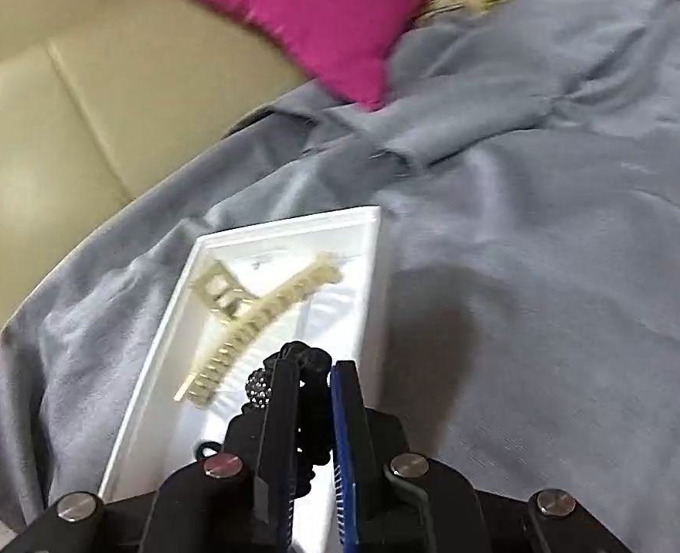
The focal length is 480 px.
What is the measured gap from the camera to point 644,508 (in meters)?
0.172

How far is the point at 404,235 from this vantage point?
0.352m

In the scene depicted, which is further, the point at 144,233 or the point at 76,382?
the point at 144,233

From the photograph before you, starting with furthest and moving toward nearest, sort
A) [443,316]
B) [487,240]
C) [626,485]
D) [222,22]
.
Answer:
[222,22] → [487,240] → [443,316] → [626,485]

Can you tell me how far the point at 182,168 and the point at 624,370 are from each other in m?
0.398

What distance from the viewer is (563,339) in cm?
24.9

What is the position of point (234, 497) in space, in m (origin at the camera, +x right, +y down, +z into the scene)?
(-0.017, 0.038, 0.074)

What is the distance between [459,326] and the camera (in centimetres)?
27.7

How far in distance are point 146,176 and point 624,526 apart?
0.463 metres

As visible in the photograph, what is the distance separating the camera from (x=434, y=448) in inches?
8.88

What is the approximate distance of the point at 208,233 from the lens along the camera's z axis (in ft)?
1.324

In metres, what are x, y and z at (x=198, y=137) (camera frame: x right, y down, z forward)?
(-0.139, -0.138, 0.443)

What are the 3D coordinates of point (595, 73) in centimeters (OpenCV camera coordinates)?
(27.3, -20.7, 41.5)

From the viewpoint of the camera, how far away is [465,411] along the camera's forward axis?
0.237 meters

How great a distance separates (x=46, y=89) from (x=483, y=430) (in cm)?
48.7

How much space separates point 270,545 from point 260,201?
0.363m

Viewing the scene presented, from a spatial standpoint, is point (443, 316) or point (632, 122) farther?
point (632, 122)

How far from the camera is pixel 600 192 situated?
1.040 ft

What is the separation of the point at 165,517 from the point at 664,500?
224 mm

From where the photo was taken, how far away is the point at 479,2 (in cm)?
48.3

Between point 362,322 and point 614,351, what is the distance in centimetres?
14.5

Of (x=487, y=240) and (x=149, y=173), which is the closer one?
(x=487, y=240)

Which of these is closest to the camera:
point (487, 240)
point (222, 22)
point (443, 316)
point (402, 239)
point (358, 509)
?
point (358, 509)
